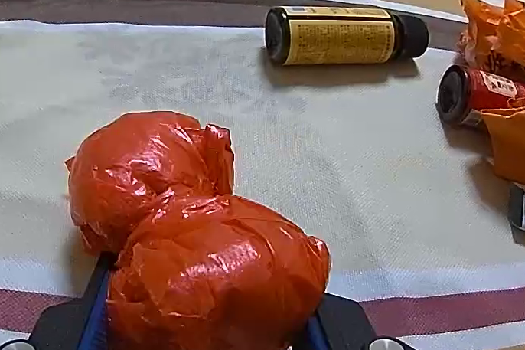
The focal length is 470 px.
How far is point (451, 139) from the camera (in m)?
0.169
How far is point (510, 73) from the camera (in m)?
0.169
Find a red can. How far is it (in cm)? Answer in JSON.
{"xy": [467, 90], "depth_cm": 15.8}
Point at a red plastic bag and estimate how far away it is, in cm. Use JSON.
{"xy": [216, 283], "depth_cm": 8.5}
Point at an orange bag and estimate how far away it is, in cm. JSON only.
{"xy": [501, 41], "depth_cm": 16.6}
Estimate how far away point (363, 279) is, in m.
0.130
